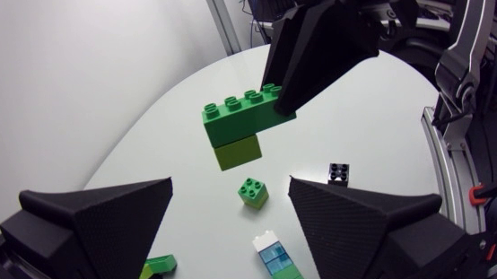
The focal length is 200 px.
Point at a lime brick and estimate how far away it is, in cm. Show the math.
Location: (238, 152)
Edge pixels: (217, 160), (259, 145)
Span in pixels = √((259 - 217)² + (160 - 145)²) = 45 px
True span ≈ 3.1 cm
Depth = focal length × true span / span in pixels = 200 × 3.1 / 45 = 13.8 cm
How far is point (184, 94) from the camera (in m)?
0.736
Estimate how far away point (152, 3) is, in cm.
73.5
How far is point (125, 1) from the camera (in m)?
0.618
